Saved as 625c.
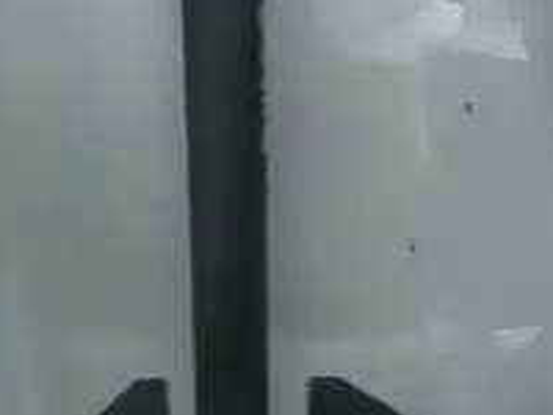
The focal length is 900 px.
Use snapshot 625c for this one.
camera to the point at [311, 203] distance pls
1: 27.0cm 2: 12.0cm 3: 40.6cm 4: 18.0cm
2
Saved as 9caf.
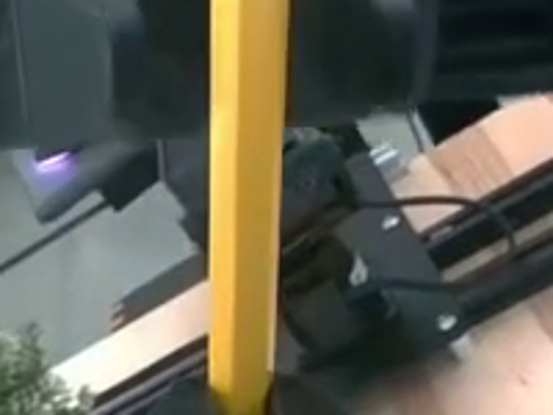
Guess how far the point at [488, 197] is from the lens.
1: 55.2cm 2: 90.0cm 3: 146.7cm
1
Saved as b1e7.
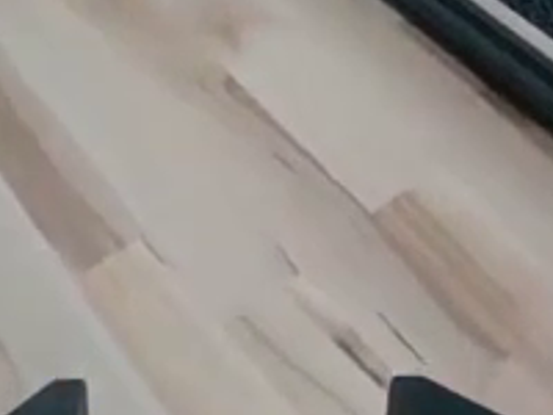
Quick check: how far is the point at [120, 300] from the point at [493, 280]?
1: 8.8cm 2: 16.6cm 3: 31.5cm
2
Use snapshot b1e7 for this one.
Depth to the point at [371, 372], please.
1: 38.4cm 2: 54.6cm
1
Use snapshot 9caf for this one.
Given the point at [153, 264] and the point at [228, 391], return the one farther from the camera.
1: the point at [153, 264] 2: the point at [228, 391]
1
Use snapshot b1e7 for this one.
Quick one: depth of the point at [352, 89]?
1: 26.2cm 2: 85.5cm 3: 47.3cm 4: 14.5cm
3
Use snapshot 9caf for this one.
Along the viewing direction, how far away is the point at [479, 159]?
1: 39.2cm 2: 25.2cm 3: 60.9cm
3
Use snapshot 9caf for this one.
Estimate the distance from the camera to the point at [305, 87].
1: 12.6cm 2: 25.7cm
1
